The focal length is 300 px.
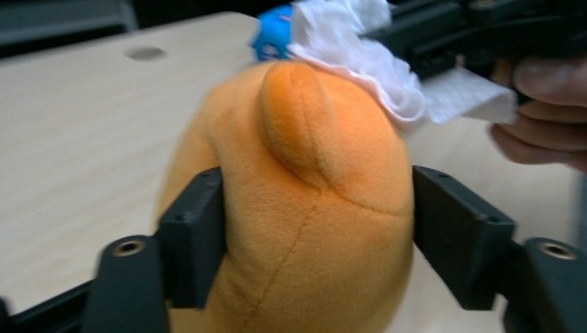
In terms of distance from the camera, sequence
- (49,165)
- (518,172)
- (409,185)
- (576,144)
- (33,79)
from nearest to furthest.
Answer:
(409,185) → (576,144) → (49,165) → (518,172) → (33,79)

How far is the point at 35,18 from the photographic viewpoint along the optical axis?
5.046ft

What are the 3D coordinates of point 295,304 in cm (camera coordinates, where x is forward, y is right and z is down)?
(7.8, 0.1, 3.6)

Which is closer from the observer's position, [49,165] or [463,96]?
[463,96]

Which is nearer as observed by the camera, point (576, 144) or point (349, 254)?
point (349, 254)

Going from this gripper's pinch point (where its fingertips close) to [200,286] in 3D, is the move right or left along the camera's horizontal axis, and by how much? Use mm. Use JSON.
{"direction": "left", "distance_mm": 31}

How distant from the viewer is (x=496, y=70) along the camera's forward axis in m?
0.128

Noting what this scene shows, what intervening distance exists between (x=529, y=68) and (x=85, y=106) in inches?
14.71

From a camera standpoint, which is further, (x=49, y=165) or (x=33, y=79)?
(x=33, y=79)

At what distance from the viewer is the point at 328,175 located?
0.077 m

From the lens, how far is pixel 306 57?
105mm

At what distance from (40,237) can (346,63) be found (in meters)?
0.224

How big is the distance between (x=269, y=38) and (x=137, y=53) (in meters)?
0.204

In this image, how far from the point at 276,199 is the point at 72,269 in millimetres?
175

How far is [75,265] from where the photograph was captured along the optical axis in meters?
0.184

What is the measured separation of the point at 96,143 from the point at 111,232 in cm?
11.1

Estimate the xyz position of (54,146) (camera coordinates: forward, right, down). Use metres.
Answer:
(0.265, -0.213, -0.018)

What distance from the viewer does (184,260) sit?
2.59 inches

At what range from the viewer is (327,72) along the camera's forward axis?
103 millimetres

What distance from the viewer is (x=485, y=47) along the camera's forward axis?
0.111 meters

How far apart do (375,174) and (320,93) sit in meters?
0.030

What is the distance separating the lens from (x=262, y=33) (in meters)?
0.365

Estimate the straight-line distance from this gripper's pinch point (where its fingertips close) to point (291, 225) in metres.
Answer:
0.039

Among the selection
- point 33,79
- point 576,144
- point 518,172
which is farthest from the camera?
point 33,79

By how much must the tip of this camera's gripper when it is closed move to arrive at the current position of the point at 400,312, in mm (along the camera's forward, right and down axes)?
(63, 54, 79)

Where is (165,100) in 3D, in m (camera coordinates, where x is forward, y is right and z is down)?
(0.334, -0.143, -0.074)

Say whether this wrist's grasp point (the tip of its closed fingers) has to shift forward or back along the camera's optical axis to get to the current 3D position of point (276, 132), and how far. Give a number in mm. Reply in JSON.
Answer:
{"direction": "back", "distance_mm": 23}
